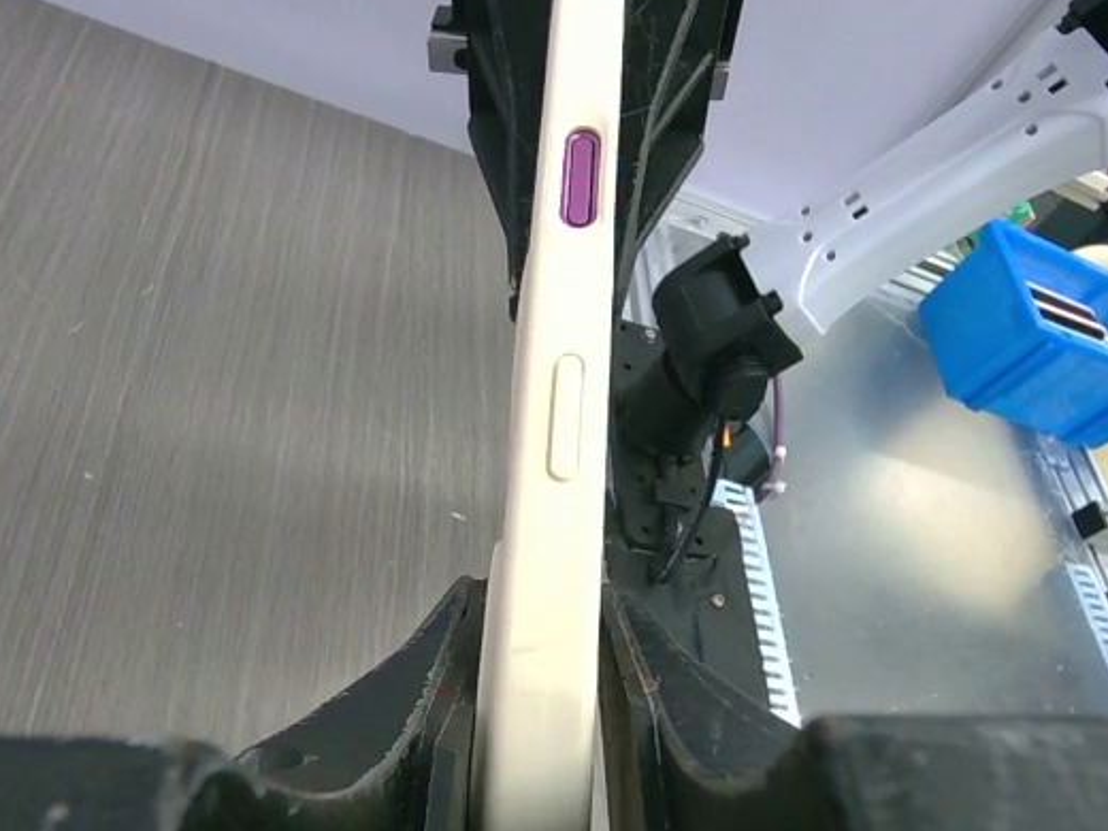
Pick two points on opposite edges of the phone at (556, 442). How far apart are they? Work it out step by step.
Real size ~ 1.2 cm
Endpoints: (511, 440), (606, 446)
Size in the image = sqrt((606 - 511)**2 + (446 - 440)**2) = 95 px
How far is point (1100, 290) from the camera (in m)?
0.848
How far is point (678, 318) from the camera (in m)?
0.497
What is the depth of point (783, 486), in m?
0.620
